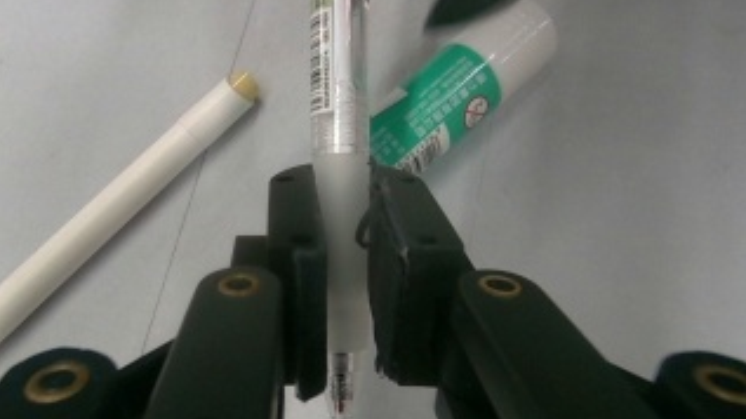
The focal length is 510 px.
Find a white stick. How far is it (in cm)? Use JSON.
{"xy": [3, 311], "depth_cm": 15.5}
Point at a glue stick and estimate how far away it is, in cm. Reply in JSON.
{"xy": [502, 50], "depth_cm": 14.9}
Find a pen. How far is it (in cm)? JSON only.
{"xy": [337, 104], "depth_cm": 9.5}
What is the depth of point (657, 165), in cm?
16.3
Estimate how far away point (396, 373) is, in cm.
8.8
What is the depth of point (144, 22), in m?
0.190
